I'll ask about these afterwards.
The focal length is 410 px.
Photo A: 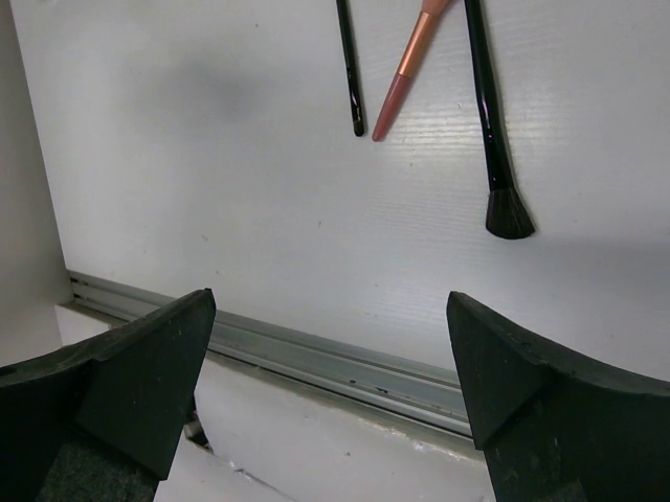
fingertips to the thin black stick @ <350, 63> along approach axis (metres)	0.22
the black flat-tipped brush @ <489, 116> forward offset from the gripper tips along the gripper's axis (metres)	0.14
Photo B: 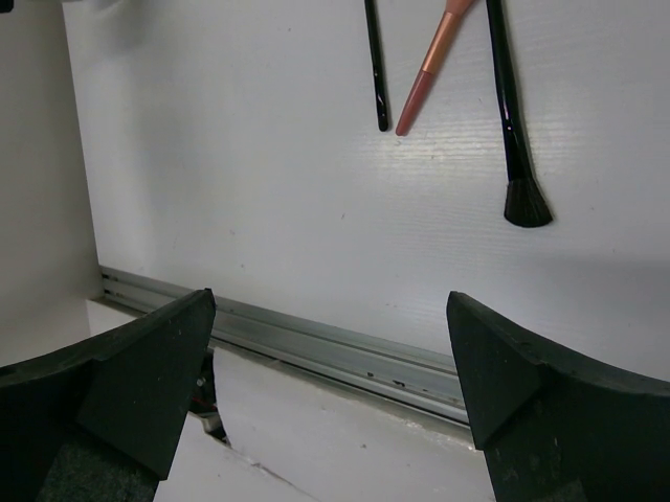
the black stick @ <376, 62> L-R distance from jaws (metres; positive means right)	+0.03
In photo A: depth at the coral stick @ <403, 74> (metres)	0.28
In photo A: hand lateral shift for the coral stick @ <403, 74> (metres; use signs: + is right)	+0.04
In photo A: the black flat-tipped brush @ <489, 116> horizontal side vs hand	right
